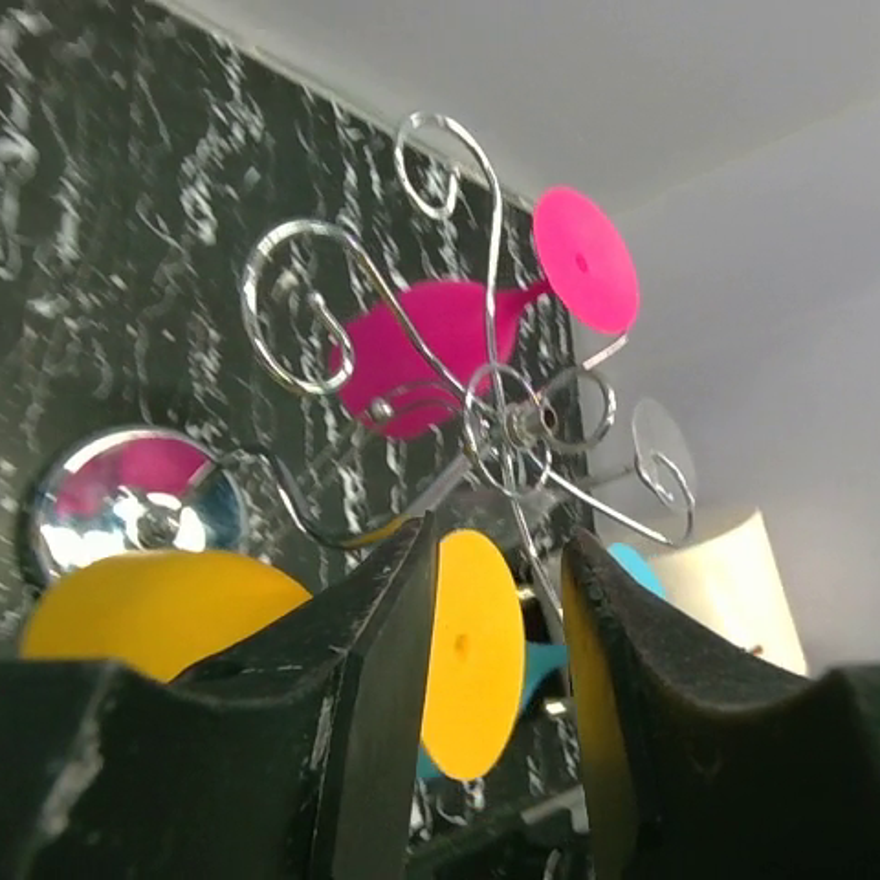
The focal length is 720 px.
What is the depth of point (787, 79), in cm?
79.1
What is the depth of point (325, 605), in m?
0.097
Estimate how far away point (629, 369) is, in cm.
98.2
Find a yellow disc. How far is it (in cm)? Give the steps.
Pixel: (475, 651)
Endpoints: (464, 780), (488, 539)
Apparent size = √((488 - 464)² + (780 - 539)²) = 242 px
Physical size ≈ 7.3 cm
Depth = focal length × physical size / apparent size = 720 × 7.3 / 242 = 21.7 cm
